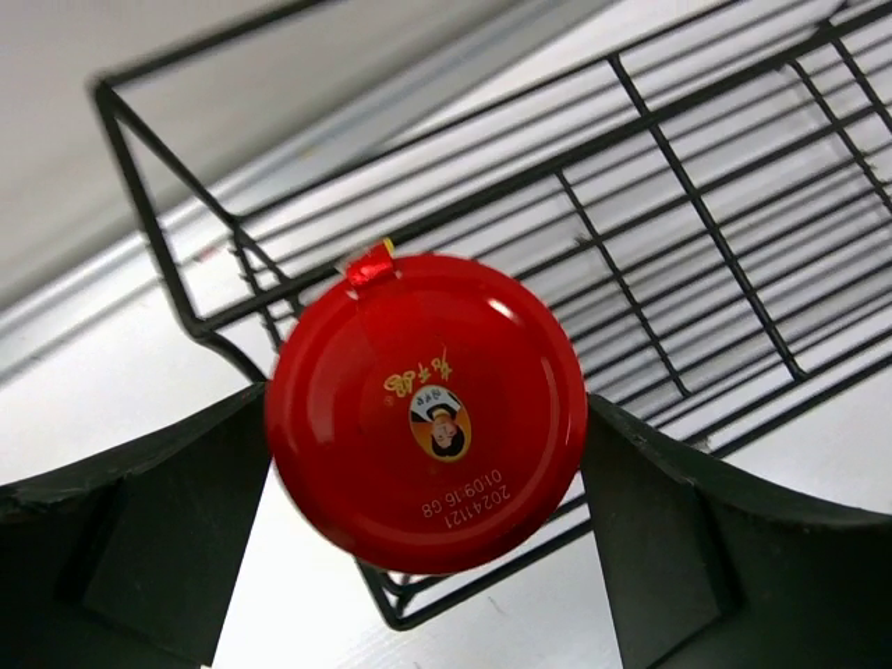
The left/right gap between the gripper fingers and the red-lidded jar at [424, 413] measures 0.2 cm right.
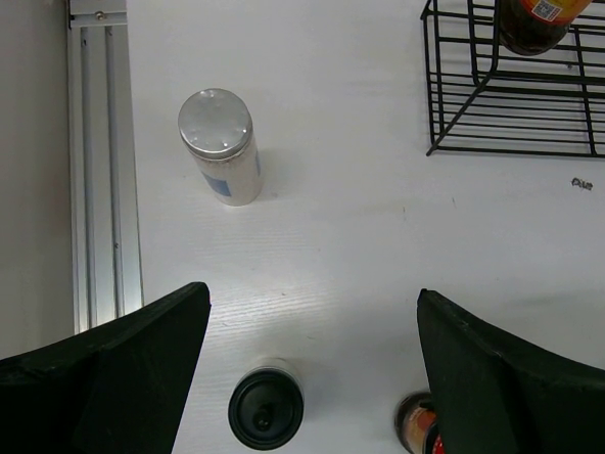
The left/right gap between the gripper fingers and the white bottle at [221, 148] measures 7.9 cm left.
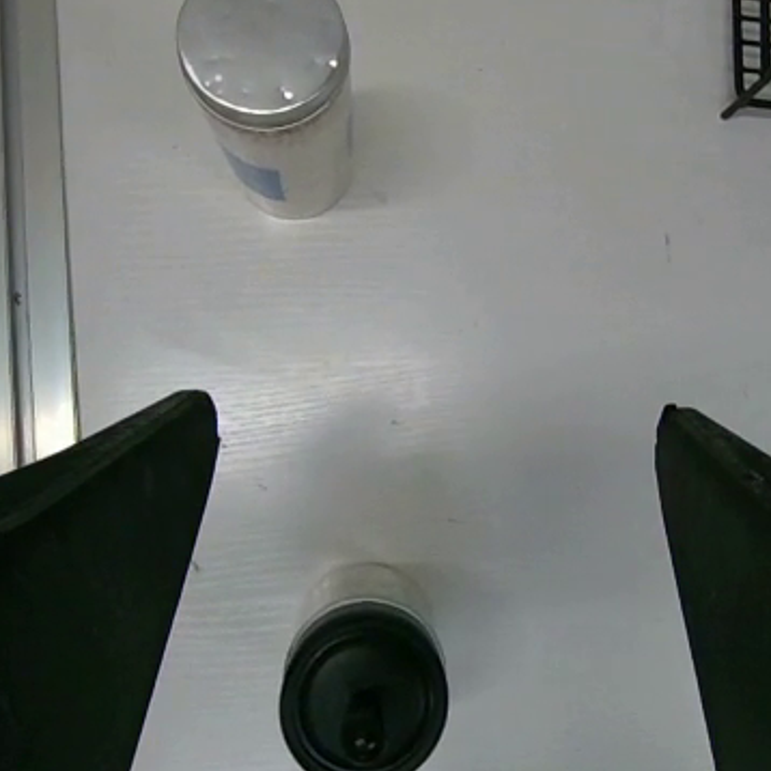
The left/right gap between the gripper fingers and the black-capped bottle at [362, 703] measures 3.0 cm left.
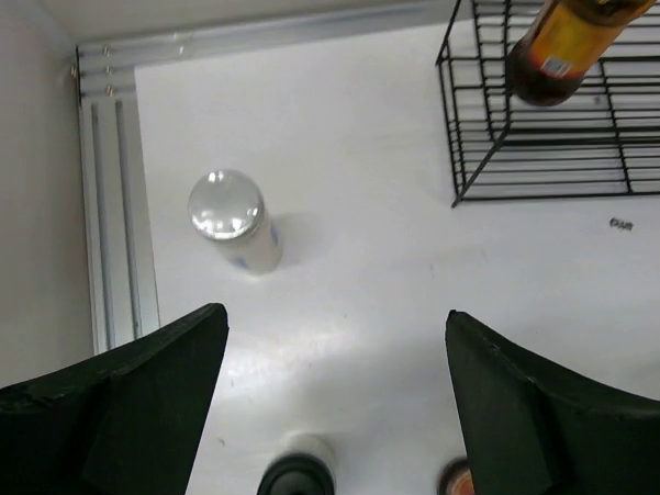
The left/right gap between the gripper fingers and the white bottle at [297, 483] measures 3.6 cm left.
